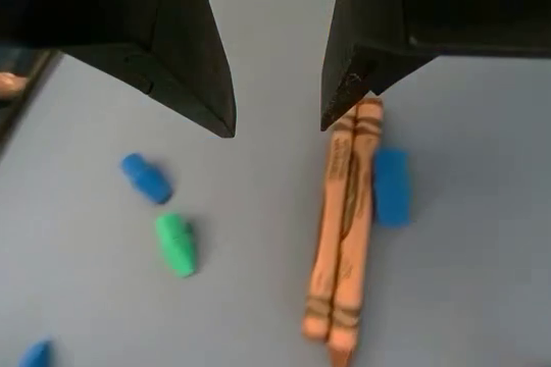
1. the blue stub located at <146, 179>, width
1.4 cm
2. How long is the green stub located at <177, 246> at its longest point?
2.7 cm
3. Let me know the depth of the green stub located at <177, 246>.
13.1 cm
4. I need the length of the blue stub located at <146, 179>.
2.8 cm
